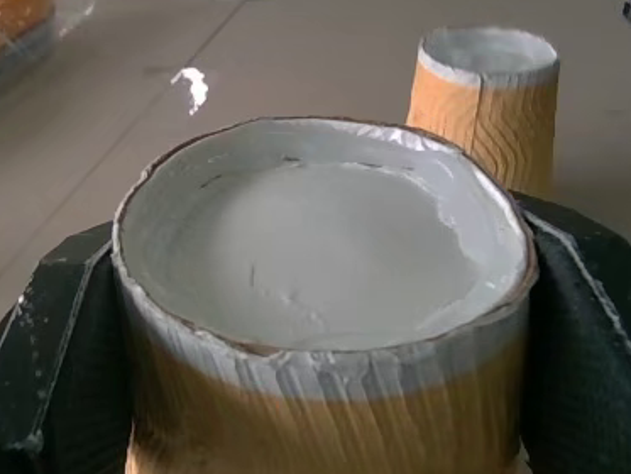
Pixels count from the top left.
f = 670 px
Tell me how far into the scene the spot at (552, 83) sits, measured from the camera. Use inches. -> Around 9.2 inches
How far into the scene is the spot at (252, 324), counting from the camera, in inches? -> Around 2.9 inches
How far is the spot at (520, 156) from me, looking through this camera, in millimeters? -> Around 241 millimeters
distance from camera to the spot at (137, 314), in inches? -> Around 2.9 inches
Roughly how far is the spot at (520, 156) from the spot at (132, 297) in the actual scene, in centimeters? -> Around 19.3 centimeters
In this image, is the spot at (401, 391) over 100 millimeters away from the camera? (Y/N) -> N
